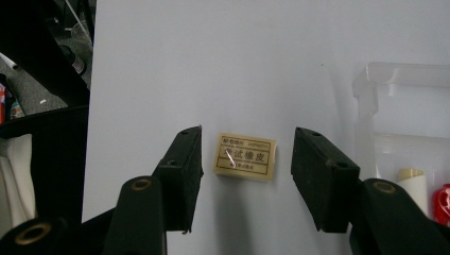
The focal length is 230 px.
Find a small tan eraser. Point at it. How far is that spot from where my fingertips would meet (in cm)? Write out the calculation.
Where the fingertips would meet: at (242, 140), depth ≈ 11.2 cm
Small tan eraser: at (244, 156), depth ≈ 12.6 cm
Forward = object depth − fingertip depth = 12.6 − 11.2 = 1.4 cm
Right of the fingertips ≈ 0.2 cm
Down from the fingertips ≈ 0.9 cm
Distance = √(forward² + right² + down²) = √(1.4² + 0.2² + 0.9²) = 1.7 cm
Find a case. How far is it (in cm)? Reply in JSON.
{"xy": [398, 80], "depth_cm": 14.5}
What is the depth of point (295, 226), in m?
0.125
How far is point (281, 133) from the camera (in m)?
0.141
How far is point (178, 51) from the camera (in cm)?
16.6
